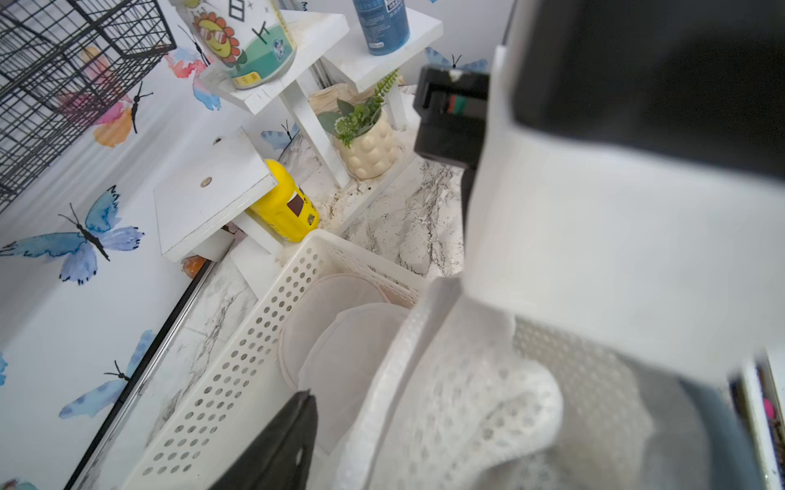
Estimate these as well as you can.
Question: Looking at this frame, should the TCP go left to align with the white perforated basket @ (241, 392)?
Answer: Yes.

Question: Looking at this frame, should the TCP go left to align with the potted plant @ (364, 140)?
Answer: Yes.

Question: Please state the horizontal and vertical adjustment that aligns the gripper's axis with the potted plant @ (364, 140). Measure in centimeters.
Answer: Left 4.9 cm and up 3.7 cm.

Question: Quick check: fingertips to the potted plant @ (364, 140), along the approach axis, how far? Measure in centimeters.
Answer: 39.0 cm.

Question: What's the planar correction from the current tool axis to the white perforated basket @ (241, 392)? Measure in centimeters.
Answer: Left 19.9 cm and down 22.5 cm.

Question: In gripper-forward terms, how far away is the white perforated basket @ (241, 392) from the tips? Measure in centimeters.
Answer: 17.6 cm.

